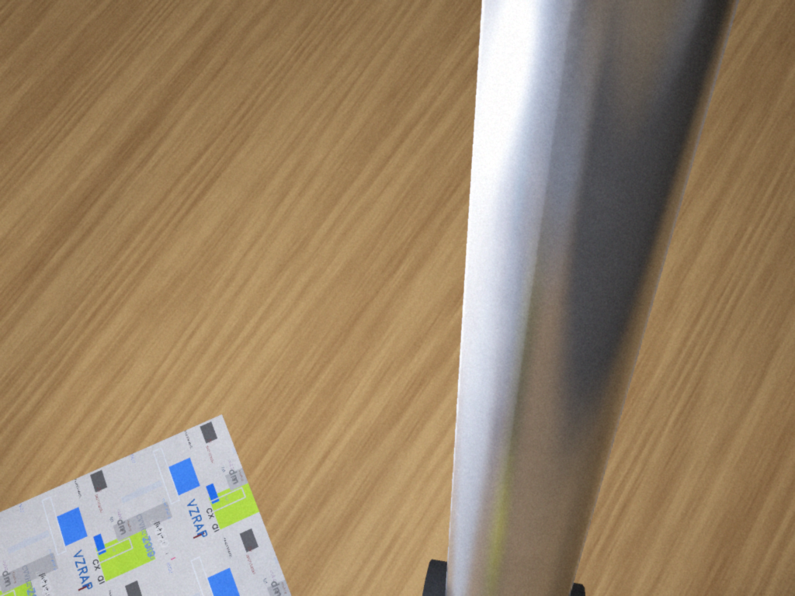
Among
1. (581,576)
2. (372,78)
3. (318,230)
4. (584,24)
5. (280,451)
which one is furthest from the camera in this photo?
(372,78)

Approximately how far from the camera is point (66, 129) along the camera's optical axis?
73.2 centimetres

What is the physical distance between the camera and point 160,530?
60.7 cm

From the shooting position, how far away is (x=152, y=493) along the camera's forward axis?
24.27 inches

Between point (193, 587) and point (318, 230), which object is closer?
point (193, 587)

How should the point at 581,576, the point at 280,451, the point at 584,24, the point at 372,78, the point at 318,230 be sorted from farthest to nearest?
1. the point at 372,78
2. the point at 318,230
3. the point at 280,451
4. the point at 581,576
5. the point at 584,24

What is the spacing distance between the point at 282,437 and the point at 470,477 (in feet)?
1.12

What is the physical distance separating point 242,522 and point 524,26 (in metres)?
0.48

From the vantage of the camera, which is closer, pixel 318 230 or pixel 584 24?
pixel 584 24

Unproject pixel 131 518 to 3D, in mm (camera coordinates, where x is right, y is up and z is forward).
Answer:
(-168, -139, 611)

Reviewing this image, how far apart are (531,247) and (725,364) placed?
0.45m

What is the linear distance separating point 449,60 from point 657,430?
0.32 metres

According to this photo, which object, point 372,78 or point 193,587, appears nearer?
point 193,587

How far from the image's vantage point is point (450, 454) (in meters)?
0.61

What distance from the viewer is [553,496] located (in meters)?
0.29

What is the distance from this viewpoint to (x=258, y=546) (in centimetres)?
59.8

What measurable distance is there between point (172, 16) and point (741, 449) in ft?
1.75

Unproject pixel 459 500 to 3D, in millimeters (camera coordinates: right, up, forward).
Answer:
(21, -67, 322)

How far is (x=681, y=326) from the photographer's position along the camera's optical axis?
0.64 meters

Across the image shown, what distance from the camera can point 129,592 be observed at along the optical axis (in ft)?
1.95

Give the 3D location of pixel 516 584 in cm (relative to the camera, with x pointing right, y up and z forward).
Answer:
(4.1, -9.9, 33.4)

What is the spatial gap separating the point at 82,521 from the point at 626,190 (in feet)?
1.67

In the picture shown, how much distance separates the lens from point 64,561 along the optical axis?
1.978 feet
